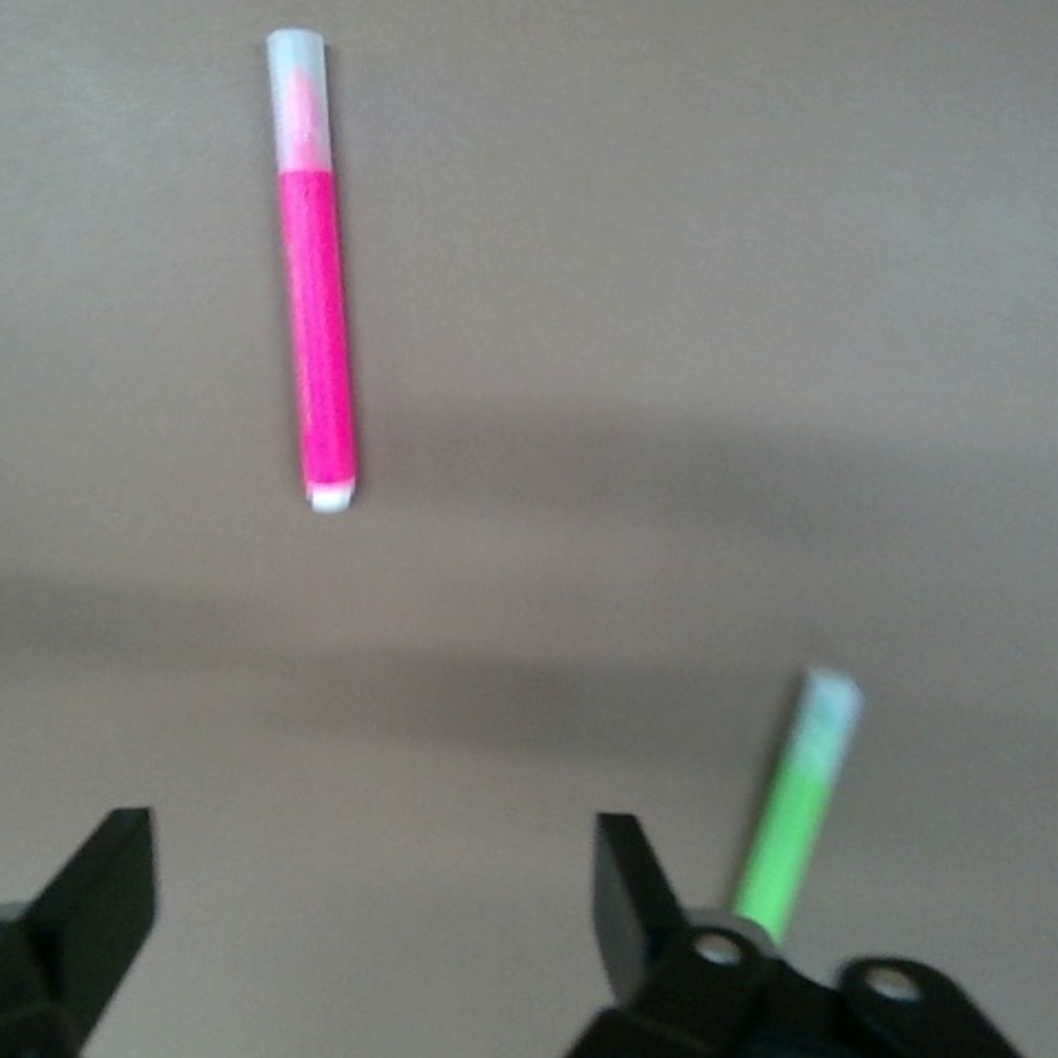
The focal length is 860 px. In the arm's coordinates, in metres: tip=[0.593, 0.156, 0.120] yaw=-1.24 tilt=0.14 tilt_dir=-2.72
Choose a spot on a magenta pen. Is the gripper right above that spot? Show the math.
Magenta pen: pixel (294, 49)
Where the gripper would land: (398, 611)
Error right in the picture: about -0.023 m
Error up in the picture: about 0.169 m
Picture right, in the arm's axes = (cos(yaw), sin(yaw)) = (cos(-1.24), sin(-1.24)) = (0.325, -0.946)
Picture up, in the arm's axes = (-sin(yaw), cos(yaw)) = (0.946, 0.325)
Move = error right * picture right + error up * picture up = -0.023 * (0.325, -0.946) + 0.169 * (0.946, 0.325) = (0.152, 0.077) m
Goal = tip + move = (0.593, 0.156) + (0.152, 0.077) = (0.745, 0.233) m
Length of the move = sqrt(0.152^2 + 0.077^2) = 0.170 m
Lined up (within 0.02 m)? 0.170 >= 0.02, so no
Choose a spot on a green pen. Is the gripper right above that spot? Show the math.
Green pen: pixel (827, 706)
Where the gripper would land: (398, 611)
Error right in the picture: about 0.150 m
Error up in the picture: about -0.039 m
Picture right, in the arm's axes = (cos(yaw), sin(yaw)) = (cos(-1.24), sin(-1.24)) = (0.325, -0.946)
Picture up, in the arm's axes = (-sin(yaw), cos(yaw)) = (0.946, 0.325)
Move = error right * picture right + error up * picture up = 0.150 * (0.325, -0.946) + (-0.039) * (0.946, 0.325) = (0.012, -0.155) m
Goal = tip + move = (0.593, 0.156) + (0.012, -0.155) = (0.605, 0.001) m
Length of the move = sqrt(0.012^2 + (-0.155)^2) = 0.155 m
Lined up (within 0.02 m)? 0.155 >= 0.02, so no
